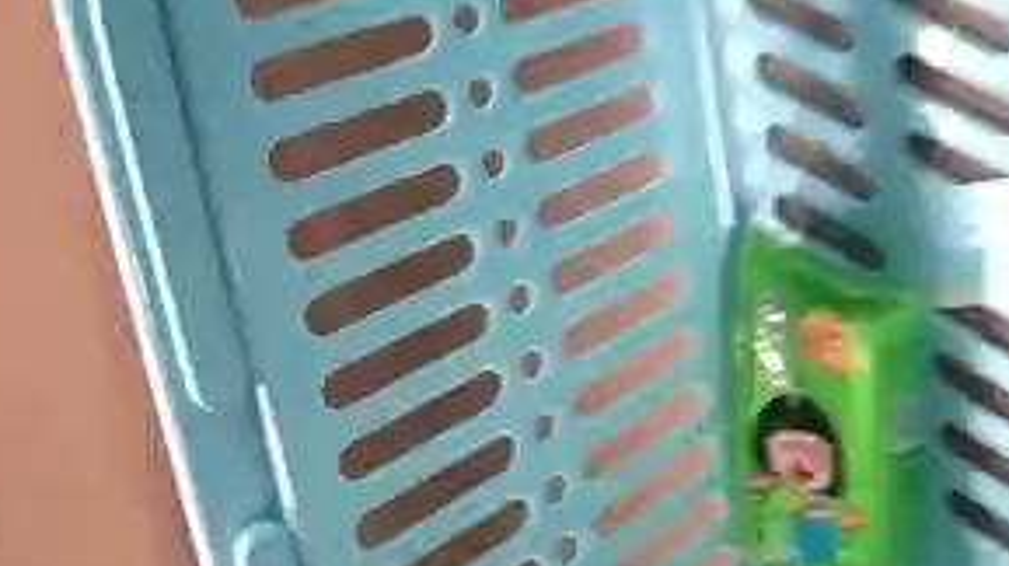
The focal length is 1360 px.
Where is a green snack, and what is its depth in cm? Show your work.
Position in the image: (832, 344)
Edge pixels: (733, 433), (918, 440)
Span in pixels = √((918 - 733)² + (440 - 433)²) = 185 px
True span ≈ 5.5 cm
Distance = focal length × true span / span in pixels = 1360 × 5.5 / 185 = 40.4 cm
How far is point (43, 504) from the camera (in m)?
0.846
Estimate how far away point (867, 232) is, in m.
0.388
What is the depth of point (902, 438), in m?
0.380
